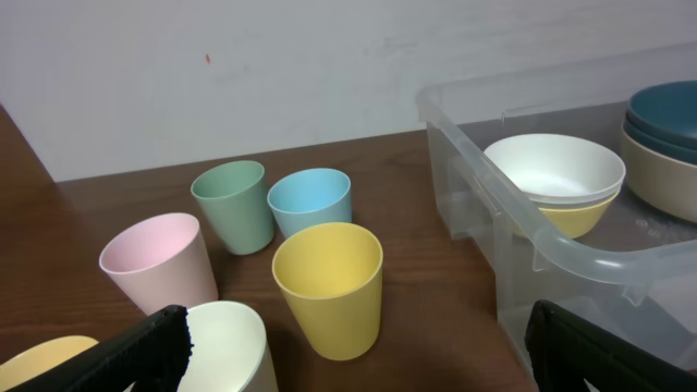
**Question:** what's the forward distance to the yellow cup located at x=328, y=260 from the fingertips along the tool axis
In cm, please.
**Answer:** Around 16.2cm forward.

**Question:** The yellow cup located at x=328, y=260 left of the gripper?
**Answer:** Yep

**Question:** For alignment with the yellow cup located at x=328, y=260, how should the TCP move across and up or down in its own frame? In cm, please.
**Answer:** Shift 1.8cm left and 9.9cm down.

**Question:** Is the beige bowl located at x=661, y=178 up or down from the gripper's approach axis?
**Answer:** Move the gripper down.

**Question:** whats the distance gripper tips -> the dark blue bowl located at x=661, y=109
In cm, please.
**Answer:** approx 43.5cm

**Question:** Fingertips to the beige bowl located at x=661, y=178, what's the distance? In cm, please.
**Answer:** My estimate: 34.7cm.

